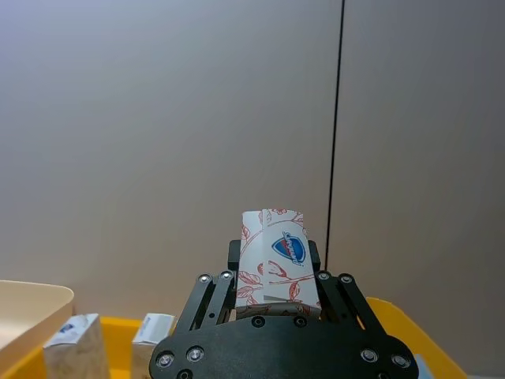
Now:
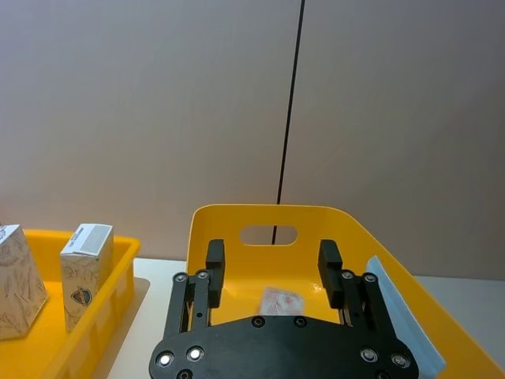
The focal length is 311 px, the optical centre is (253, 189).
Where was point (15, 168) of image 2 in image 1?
[93, 261]
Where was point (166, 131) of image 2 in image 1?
[220, 228]
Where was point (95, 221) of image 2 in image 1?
[154, 309]
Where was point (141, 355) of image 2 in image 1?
out of view
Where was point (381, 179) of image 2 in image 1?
[423, 268]
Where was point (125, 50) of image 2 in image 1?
[190, 164]
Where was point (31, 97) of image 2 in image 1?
[114, 203]
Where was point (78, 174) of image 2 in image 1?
[144, 266]
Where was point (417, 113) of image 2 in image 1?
[449, 205]
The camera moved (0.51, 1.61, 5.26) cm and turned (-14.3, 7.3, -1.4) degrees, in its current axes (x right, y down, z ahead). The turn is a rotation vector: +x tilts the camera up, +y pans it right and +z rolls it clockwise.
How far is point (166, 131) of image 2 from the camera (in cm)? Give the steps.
Match in image 1: (220, 228)
Lens distortion: small
Without the rotation = (220, 228) rotated by (14.3, -7.3, 1.4) degrees = (179, 149)
Disparity in y = 149 - 131 = 18 px
Pixels from centre = 149 - 189 = -40 px
Depth = (focal length * move down - pixels from centre * move ahead) / disparity = (311 * 1.61 - (-40) * 5.26) / 18 = (500.71 - (-210.4)) / 18 = 711.11 / 18 = 39.5 cm
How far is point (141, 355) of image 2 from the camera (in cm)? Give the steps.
Match in image 1: out of view, so can't triangulate
Estimated depth: about 31.7 cm
